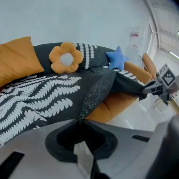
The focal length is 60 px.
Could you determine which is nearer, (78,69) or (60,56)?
(60,56)

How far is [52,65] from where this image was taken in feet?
1.35

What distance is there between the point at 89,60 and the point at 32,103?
0.66 m

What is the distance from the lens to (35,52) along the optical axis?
0.29 m

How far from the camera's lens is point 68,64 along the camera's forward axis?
1.572 ft

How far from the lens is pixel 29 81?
11.59 inches

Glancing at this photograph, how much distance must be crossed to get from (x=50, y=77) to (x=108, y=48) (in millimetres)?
805

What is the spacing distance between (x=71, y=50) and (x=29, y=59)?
0.34 meters

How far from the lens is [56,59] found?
402mm

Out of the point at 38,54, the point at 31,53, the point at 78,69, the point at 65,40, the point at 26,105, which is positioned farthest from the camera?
the point at 78,69

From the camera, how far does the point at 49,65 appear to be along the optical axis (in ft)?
1.35

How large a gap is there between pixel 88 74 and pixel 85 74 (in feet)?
0.10

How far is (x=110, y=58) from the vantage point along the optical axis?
2.383 ft

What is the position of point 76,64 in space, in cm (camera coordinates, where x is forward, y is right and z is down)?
(51.9, -11.8, -24.4)

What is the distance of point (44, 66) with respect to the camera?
1.285 ft

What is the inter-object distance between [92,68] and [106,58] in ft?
0.92

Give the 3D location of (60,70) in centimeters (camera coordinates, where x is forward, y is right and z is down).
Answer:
(45.5, -25.6, -17.1)

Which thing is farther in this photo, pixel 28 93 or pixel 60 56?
pixel 60 56

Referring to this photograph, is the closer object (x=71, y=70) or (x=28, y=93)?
(x=28, y=93)

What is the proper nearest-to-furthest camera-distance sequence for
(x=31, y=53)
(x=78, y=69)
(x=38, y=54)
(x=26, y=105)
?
(x=26, y=105), (x=31, y=53), (x=38, y=54), (x=78, y=69)

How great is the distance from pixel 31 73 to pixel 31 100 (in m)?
0.24

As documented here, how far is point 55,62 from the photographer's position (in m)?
0.41

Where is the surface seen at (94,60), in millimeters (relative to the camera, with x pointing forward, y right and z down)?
(673, 64, -349)
